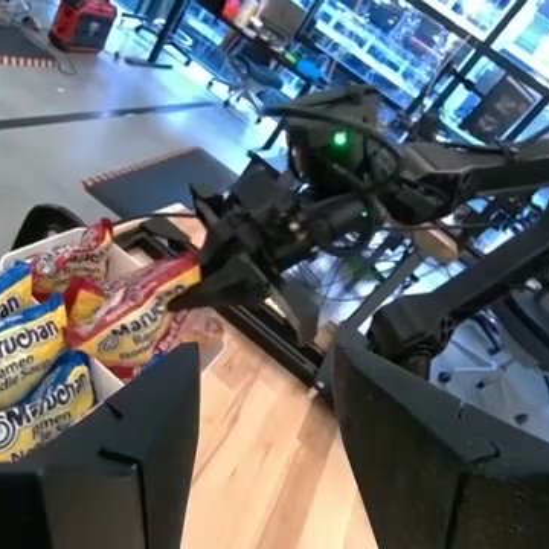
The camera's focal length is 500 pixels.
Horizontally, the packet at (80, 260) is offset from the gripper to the left.
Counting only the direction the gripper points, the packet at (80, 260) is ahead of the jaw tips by 13.4 inches.
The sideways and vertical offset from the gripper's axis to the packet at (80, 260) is 5.6 inches left and 3.3 inches down.
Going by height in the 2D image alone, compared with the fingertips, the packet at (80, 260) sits higher.
